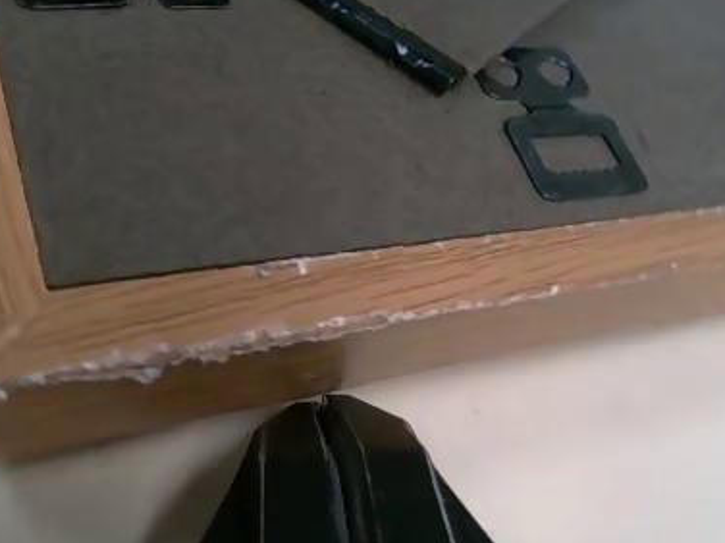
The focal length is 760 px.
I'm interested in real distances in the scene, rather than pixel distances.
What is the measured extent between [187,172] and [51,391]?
31mm

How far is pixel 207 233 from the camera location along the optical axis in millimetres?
84

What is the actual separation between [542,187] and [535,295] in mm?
18

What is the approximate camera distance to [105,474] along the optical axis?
9.2 centimetres

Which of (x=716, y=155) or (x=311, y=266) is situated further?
(x=716, y=155)

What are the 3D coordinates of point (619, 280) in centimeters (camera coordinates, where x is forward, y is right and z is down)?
(10.8, 3.5, 0.1)

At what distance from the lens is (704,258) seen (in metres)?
0.12

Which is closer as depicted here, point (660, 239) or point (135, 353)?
point (135, 353)

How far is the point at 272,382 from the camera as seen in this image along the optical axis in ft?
0.29

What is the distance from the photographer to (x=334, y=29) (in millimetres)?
111

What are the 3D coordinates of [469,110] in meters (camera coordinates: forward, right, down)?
(0.110, 0.014, -0.022)

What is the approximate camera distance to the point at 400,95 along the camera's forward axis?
0.11 metres

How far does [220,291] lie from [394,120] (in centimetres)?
3.9

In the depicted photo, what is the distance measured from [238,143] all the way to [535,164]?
41 millimetres

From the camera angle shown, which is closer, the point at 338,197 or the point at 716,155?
the point at 338,197

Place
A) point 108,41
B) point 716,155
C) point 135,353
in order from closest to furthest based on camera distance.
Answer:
1. point 135,353
2. point 108,41
3. point 716,155

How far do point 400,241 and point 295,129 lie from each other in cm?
2.1

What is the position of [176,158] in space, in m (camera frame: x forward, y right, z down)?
(0.089, -0.022, -0.013)

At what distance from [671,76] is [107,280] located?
10.2 cm

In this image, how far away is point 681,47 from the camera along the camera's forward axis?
0.467 ft

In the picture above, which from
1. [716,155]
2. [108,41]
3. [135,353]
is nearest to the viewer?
[135,353]

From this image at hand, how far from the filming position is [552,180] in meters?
0.11

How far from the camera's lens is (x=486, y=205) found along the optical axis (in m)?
0.10
